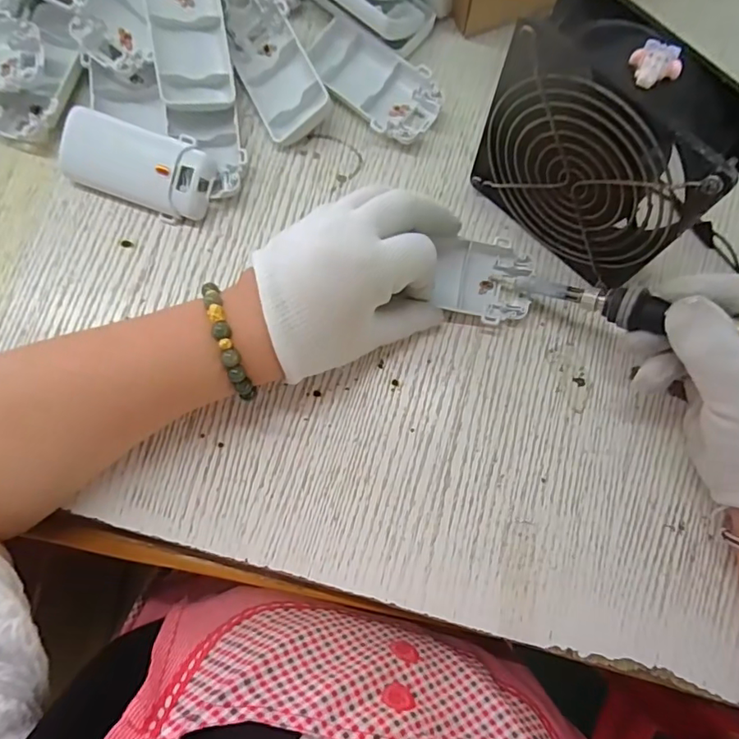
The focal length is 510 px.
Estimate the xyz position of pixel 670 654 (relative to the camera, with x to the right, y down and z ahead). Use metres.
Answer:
(0.176, 0.168, 0.273)

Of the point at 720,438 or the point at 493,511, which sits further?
the point at 493,511

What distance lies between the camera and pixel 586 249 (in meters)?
0.307

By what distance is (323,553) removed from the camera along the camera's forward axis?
0.956 feet

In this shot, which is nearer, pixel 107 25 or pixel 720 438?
pixel 720 438

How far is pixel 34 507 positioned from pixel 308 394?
0.525ft

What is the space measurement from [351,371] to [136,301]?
0.143 metres

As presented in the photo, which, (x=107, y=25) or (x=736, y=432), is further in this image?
(x=107, y=25)

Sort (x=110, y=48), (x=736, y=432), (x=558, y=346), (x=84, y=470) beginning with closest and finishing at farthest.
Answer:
1. (x=736, y=432)
2. (x=84, y=470)
3. (x=558, y=346)
4. (x=110, y=48)

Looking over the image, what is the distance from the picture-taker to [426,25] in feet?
1.210

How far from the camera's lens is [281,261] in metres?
0.266

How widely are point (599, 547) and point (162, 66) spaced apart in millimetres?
393

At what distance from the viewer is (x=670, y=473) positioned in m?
0.299

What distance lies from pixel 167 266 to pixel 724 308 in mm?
319

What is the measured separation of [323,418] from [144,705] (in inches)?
6.67

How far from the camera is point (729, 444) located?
0.808ft

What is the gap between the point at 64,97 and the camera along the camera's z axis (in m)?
0.351

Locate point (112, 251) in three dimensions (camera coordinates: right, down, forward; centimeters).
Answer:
(-16.3, -7.2, 34.2)

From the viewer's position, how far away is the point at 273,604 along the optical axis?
279 millimetres

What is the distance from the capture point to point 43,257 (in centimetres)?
34.3

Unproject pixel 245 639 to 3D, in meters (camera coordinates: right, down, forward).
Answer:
(-0.063, 0.138, 0.247)

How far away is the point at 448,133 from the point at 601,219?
13.0 centimetres

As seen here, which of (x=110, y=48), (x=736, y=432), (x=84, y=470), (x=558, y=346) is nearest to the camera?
(x=736, y=432)
